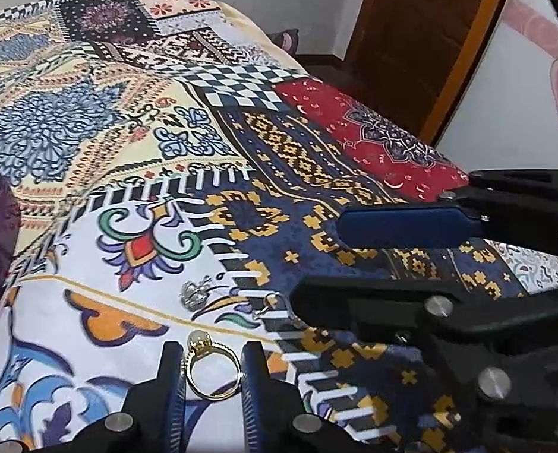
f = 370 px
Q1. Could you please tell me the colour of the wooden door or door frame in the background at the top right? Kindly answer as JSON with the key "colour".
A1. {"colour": "brown"}

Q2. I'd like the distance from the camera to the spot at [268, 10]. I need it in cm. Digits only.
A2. 161.0

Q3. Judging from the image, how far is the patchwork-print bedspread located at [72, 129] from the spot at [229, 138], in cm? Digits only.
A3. 11.2

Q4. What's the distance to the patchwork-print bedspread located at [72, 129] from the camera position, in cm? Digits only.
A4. 22.1

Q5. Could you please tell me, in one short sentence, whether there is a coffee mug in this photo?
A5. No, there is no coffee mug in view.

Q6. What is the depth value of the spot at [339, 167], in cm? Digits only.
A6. 26.3

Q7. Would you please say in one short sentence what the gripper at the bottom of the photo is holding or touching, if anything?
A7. It has a small gold-coloured ring between its two dark fingers.

